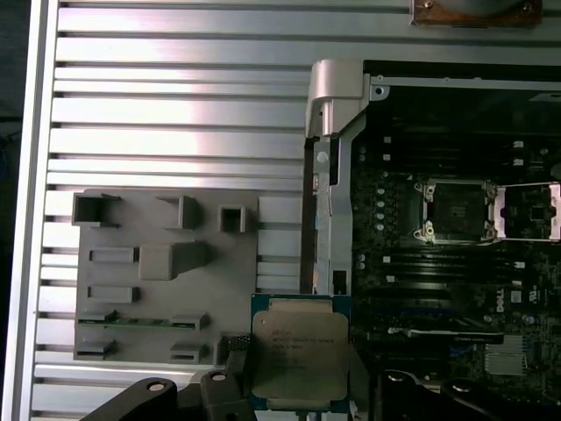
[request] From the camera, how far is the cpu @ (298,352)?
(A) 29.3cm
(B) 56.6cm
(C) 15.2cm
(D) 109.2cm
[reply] (C) 15.2cm
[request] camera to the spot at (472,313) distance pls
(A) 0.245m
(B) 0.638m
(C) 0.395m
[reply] (C) 0.395m
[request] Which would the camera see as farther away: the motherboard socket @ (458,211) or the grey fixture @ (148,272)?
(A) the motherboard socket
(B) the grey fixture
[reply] (A) the motherboard socket
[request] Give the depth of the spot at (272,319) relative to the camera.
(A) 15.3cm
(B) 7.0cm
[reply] (A) 15.3cm
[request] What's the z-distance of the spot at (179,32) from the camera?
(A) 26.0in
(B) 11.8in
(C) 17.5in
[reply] (C) 17.5in
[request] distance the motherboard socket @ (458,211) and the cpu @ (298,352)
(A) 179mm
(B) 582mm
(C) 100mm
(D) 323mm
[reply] (D) 323mm
